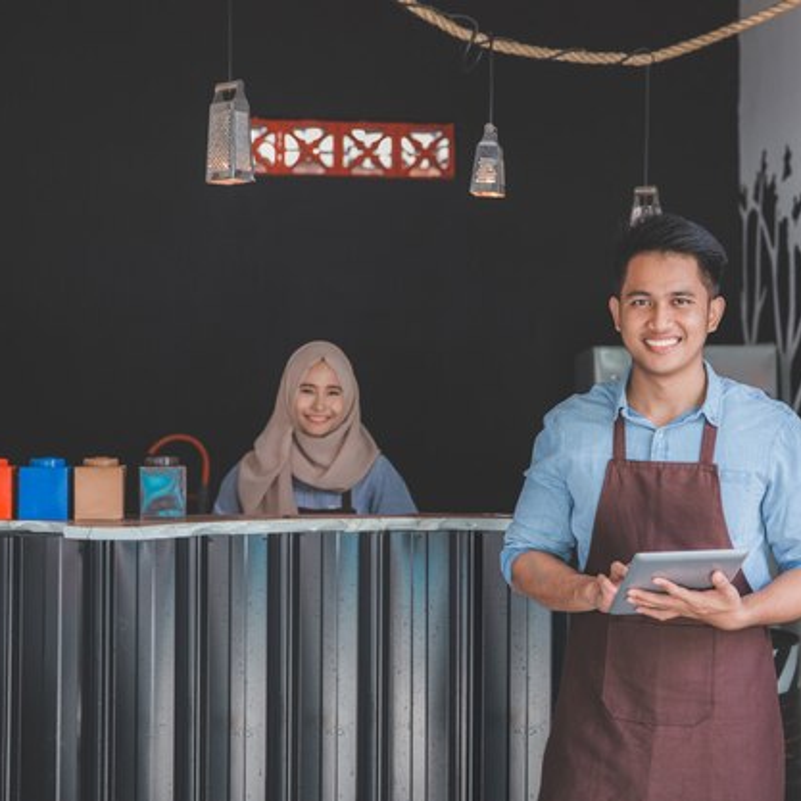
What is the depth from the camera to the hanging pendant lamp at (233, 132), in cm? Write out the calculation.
Edges: (230, 80), (229, 185)
Actual span across the line of sight ~ 27.4 cm
Apparent span = sqrt((230 - 229)**2 + (185 - 80)**2) = 105 px
Focal length ~ 1370 px
Depth = focal length * actual span / apparent span = 1370 * 27.4 / 105 = 357.5 cm
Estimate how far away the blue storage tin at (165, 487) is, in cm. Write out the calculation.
Edges: (162, 455), (162, 519)
Actual span across the line of sight ~ 15.5 cm
Apparent span = 519 - 455 = 64 px
Depth = focal length * actual span / apparent span = 1370 * 15.5 / 64 = 331.8 cm
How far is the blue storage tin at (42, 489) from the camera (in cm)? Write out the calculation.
Edges: (42, 457), (42, 521)
Actual span across the line of sight ~ 15.1 cm
Apparent span = 521 - 457 = 64 px
Depth = focal length * actual span / apparent span = 1370 * 15.1 / 64 = 323.2 cm
